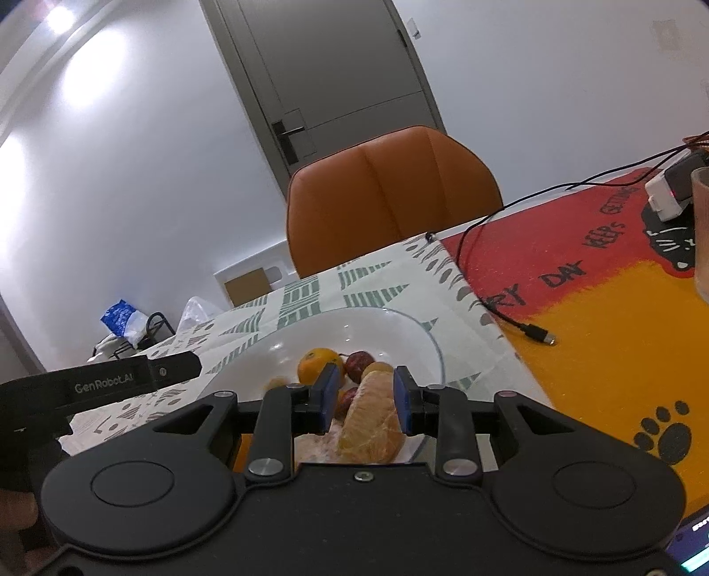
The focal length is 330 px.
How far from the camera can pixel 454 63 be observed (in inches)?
42.11

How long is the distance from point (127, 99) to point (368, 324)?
196.9 cm

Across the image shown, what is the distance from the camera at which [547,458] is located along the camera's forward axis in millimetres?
54

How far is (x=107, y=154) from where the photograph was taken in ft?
4.412

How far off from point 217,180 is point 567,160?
155.6 centimetres

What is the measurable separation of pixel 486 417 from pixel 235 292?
1.799 metres

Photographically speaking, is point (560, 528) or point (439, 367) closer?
point (560, 528)

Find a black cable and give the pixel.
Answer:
(538, 332)

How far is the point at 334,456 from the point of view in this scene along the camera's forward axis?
179 mm

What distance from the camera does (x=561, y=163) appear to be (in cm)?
78.9

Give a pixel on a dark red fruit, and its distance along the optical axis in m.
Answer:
[359,363], 0.247 m

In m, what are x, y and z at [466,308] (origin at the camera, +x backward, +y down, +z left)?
(-0.264, 0.013, -0.084)

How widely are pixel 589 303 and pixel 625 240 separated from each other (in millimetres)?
129

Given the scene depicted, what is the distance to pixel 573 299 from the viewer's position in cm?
25.1

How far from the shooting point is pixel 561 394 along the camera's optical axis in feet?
0.590

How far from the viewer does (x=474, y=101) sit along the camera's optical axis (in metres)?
1.102

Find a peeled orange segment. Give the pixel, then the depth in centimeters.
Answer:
(371, 418), 18.3 centimeters

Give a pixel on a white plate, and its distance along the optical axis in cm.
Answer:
[412, 327], 23.8 cm

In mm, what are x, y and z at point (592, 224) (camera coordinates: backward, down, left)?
(-340, -87, -289)

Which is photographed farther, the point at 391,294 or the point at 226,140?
the point at 226,140

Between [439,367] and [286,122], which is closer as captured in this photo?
[439,367]
